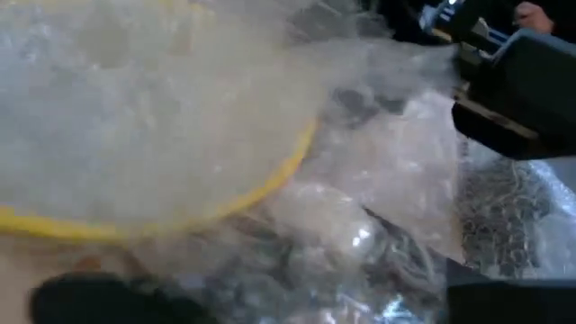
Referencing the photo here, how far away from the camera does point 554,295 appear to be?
1.33 inches

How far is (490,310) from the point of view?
35 mm

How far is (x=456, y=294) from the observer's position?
41mm

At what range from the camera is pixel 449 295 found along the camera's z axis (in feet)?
0.14

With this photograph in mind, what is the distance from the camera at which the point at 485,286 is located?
0.04m

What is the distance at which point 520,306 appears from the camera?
0.03 metres

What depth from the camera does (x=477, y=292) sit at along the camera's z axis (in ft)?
0.12

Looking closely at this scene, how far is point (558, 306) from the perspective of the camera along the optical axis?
3.4 cm
